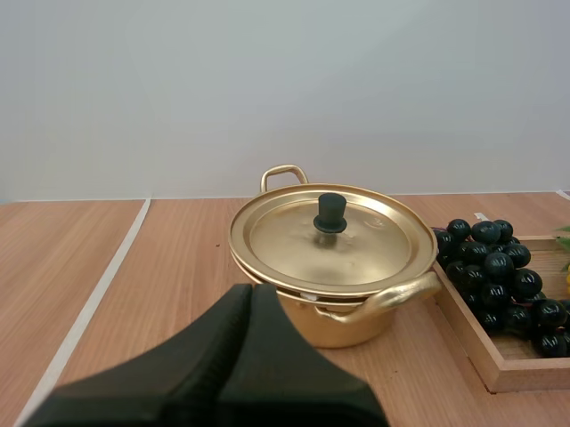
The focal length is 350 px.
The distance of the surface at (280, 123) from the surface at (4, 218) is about 374 millimetres.
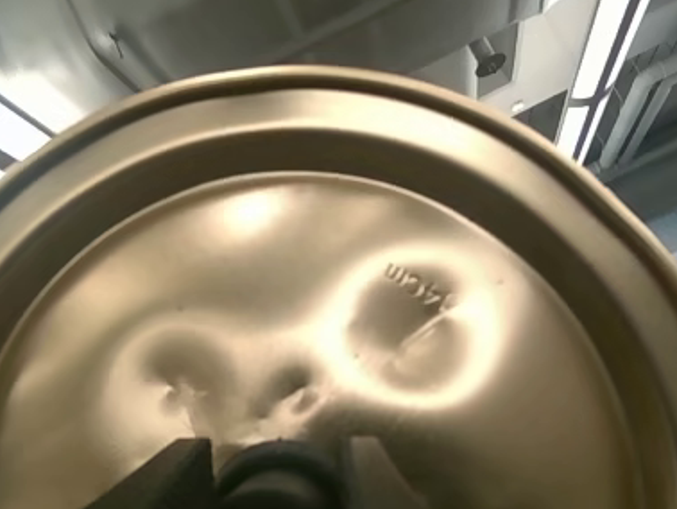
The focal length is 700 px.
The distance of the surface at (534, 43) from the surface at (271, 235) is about 3318 millimetres.
